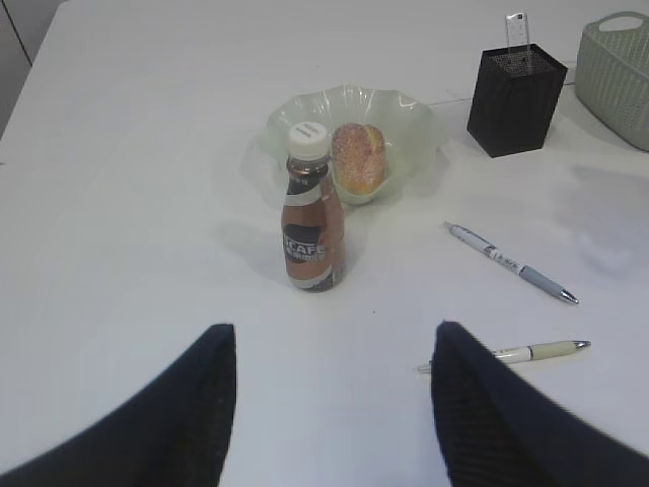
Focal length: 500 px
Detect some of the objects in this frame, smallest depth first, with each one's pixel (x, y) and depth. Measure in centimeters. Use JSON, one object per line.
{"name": "brown coffee bottle", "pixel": [312, 214], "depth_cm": 41.8}
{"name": "silver pen", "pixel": [550, 350], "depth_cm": 42.4}
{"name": "silver pen", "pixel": [473, 239], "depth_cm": 51.9}
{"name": "bread roll", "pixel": [358, 150], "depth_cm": 55.0}
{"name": "black mesh pen holder", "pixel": [517, 90], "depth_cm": 57.0}
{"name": "pale green bowl", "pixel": [413, 134], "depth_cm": 62.7}
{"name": "green plastic basket", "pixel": [611, 80], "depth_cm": 63.7}

